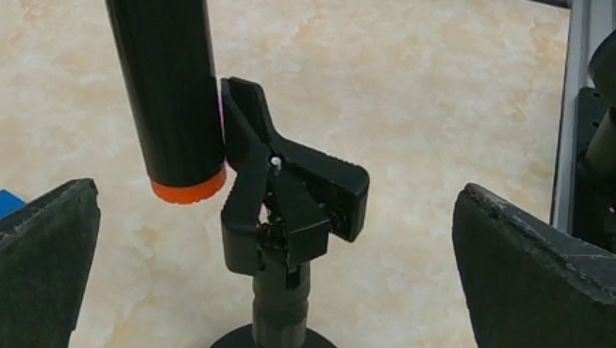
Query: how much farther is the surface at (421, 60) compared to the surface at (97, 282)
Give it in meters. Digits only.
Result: 0.174
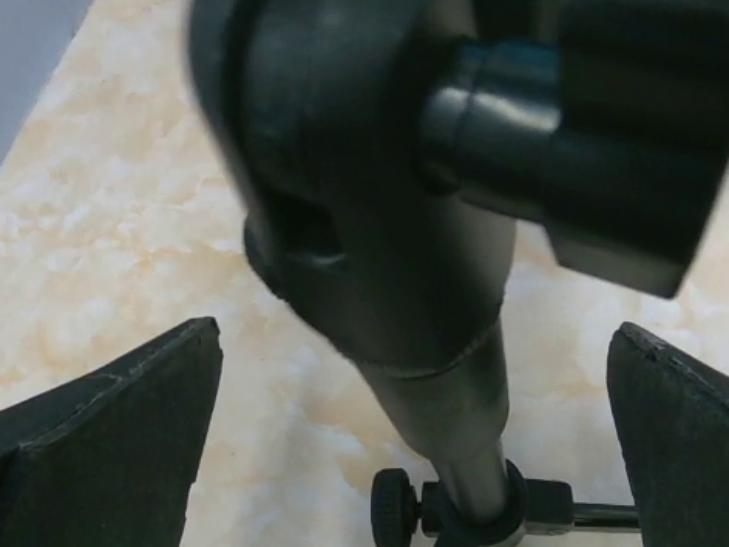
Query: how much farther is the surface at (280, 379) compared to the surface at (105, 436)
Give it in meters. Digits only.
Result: 0.143
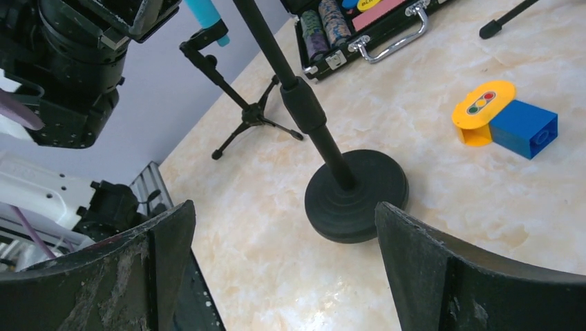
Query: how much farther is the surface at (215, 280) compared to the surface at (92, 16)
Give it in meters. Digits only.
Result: 0.238
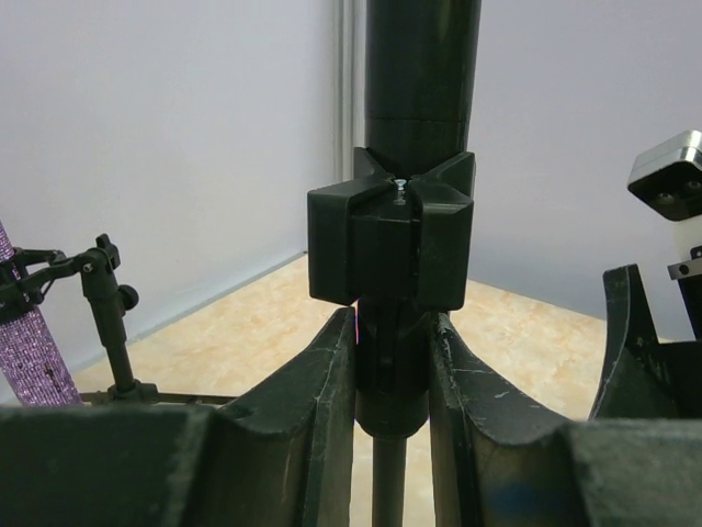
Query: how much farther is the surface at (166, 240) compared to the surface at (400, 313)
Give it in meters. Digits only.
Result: 0.518
